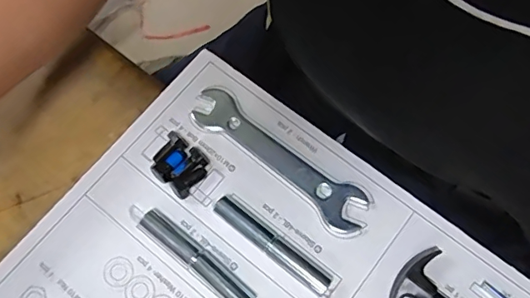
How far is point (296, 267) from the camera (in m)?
0.334
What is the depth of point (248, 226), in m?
0.343
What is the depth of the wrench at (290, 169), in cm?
36.9
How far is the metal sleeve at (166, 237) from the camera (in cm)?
35.0
